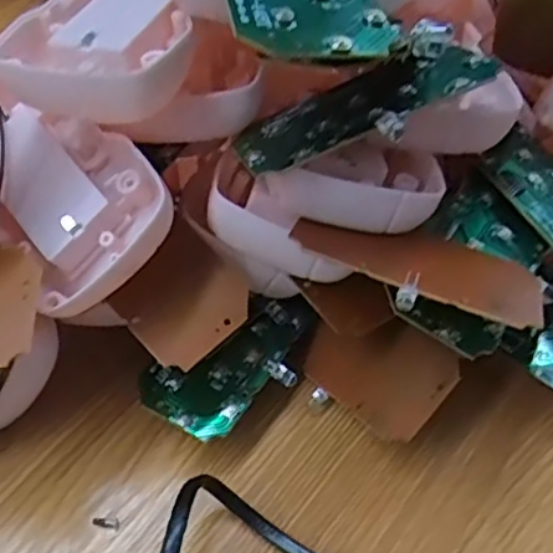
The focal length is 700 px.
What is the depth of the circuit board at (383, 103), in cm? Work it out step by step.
Edge pixels: (250, 173), (471, 49)
Physical size ≈ 7.2 cm
Apparent size = √((471 - 250)² + (173 - 49)²) = 253 px
Distance from the camera = focal length · physical size / apparent size = 700 · 7.2 / 253 = 19.9 cm
